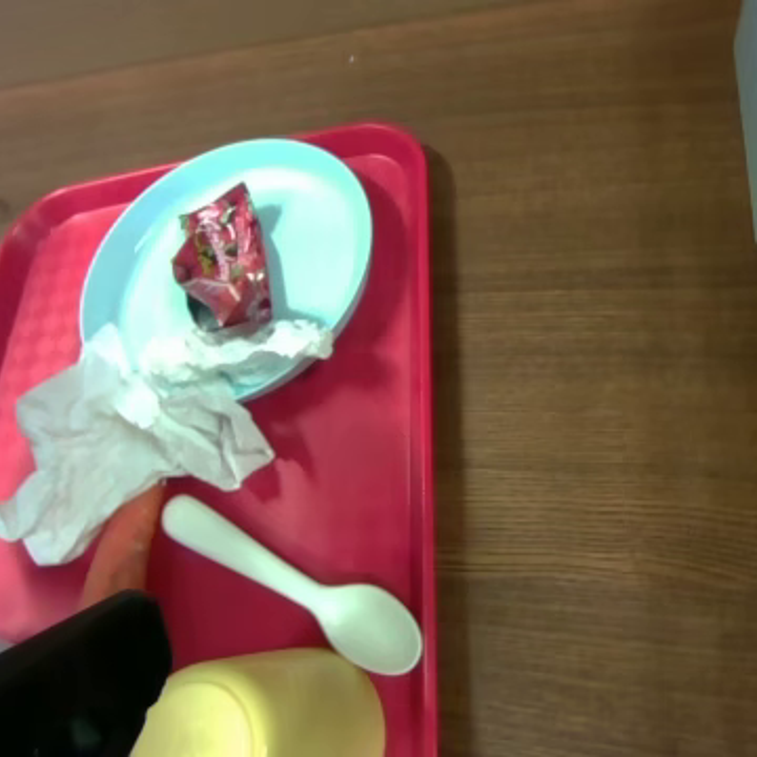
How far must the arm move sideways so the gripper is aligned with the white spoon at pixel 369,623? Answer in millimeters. 50 millimeters left
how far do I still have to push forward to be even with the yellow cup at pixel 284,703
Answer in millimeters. 93 millimeters
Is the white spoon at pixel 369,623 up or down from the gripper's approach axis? Down
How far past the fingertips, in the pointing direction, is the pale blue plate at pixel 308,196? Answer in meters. 0.350 meters
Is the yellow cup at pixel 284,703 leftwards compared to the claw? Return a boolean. True
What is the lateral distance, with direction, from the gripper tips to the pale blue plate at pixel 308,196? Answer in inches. 4.2 inches left
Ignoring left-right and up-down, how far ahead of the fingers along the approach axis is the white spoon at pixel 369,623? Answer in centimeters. 15.2 centimeters
